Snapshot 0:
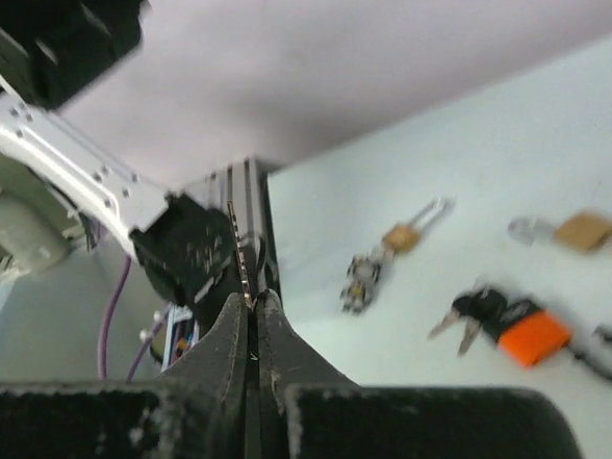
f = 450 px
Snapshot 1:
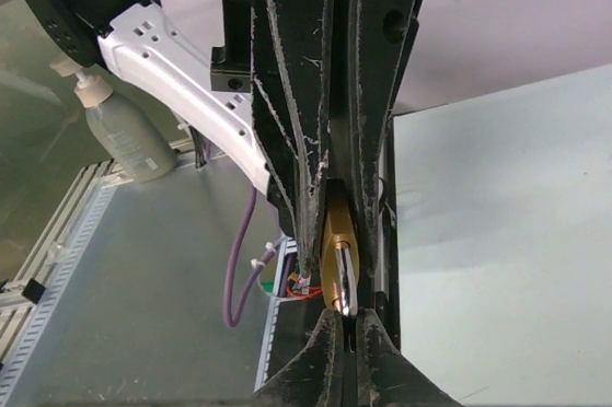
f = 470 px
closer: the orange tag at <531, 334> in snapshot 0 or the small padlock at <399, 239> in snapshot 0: the orange tag
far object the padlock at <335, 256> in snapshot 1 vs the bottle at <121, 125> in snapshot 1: the bottle
